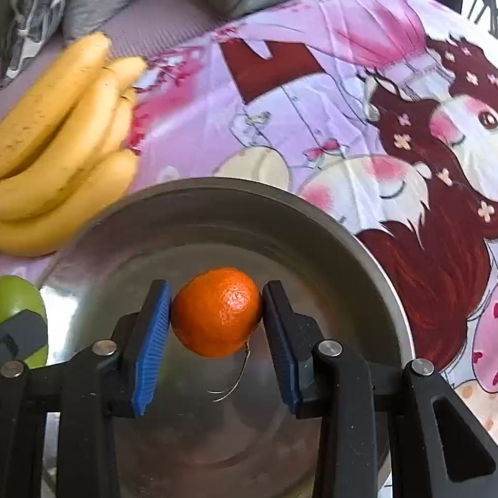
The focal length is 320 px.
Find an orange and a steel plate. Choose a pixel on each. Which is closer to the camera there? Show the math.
Orange: at (216, 312), depth ≈ 10.7 cm
Steel plate: at (196, 451), depth ≈ 14.2 cm
Compare the depths: 10.7 < 14.2
Closer: orange
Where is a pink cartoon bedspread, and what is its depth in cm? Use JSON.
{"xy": [367, 101], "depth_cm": 21.6}
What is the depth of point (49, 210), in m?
0.231
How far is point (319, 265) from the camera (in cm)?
16.2
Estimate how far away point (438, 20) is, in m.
0.231
